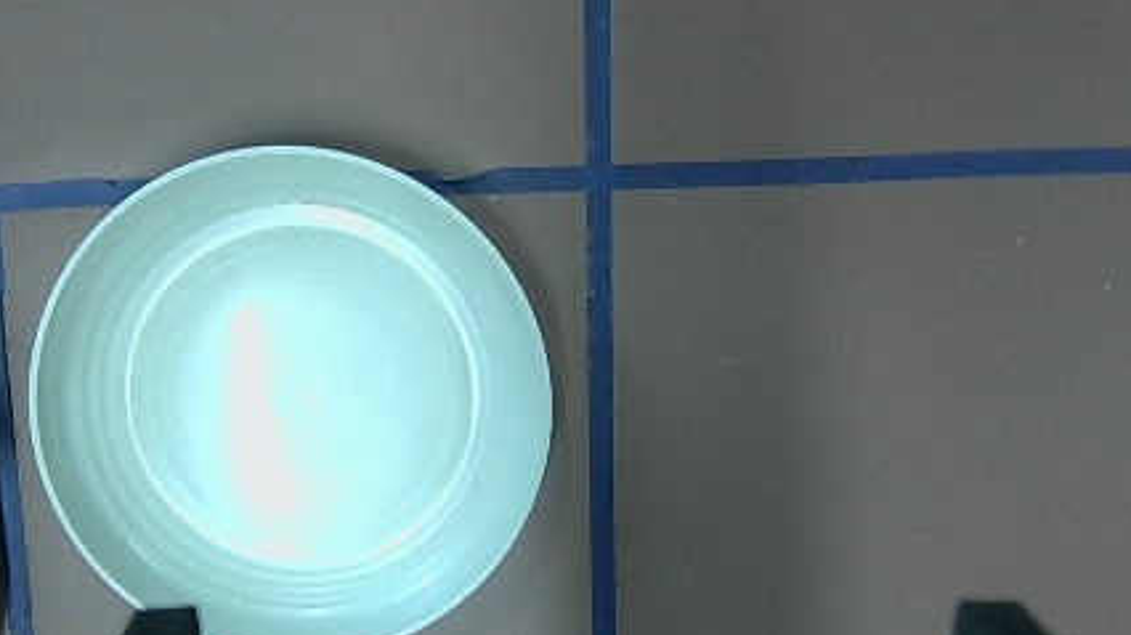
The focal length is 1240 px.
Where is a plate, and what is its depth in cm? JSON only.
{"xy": [290, 386], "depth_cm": 48.3}
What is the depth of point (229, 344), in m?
0.48
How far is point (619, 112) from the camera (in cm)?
47.2
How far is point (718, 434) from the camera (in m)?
0.49
